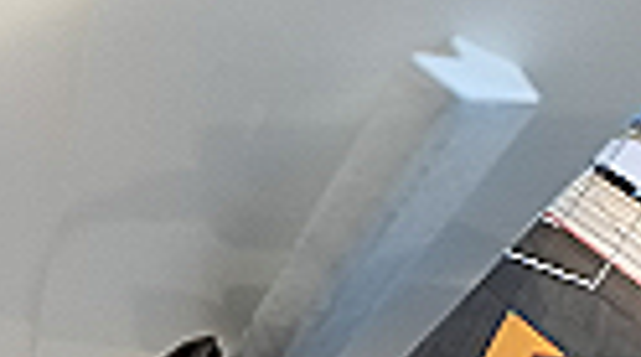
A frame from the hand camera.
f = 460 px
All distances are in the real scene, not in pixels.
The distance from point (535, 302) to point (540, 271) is 0.28 metres.
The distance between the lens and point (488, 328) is 1.82 metres.
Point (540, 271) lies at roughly 2.33 metres from the camera.
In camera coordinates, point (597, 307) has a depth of 2.29 metres.
